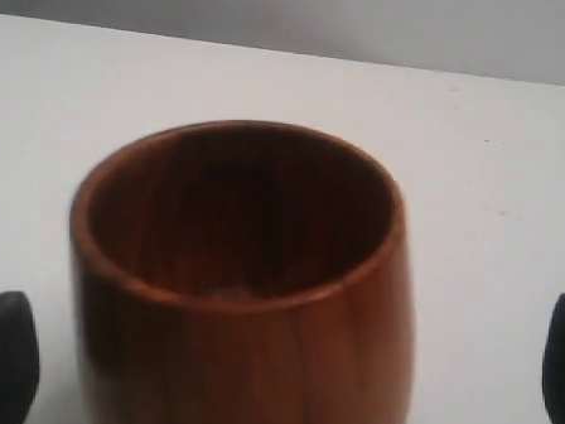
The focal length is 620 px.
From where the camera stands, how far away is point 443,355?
202 mm

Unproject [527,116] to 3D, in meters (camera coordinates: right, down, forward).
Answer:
(0.141, -0.055, 0.358)

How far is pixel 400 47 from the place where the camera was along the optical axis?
0.419 m

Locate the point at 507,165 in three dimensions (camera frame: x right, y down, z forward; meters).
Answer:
(0.112, -0.023, 0.309)

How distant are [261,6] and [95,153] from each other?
19.8 cm

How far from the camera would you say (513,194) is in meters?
0.287

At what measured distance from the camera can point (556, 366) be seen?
0.350ft

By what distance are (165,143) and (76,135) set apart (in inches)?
7.30

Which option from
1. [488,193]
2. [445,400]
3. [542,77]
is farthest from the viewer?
[542,77]

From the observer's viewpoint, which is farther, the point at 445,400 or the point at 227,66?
the point at 227,66

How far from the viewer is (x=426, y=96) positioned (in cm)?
37.7

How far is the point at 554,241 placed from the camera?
258 millimetres

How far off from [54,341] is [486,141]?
0.774 ft

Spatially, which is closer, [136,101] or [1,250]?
[1,250]

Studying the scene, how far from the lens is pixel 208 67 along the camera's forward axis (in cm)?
39.5

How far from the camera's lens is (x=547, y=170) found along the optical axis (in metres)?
0.307

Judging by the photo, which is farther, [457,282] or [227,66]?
[227,66]

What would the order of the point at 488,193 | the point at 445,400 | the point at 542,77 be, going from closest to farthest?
the point at 445,400 → the point at 488,193 → the point at 542,77

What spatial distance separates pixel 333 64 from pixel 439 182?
0.490 feet

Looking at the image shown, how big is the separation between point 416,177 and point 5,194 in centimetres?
18.4

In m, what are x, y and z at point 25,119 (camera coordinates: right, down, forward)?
(-0.133, -0.048, 0.324)

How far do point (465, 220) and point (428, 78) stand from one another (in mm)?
162

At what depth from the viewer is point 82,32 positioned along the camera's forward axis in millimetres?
433
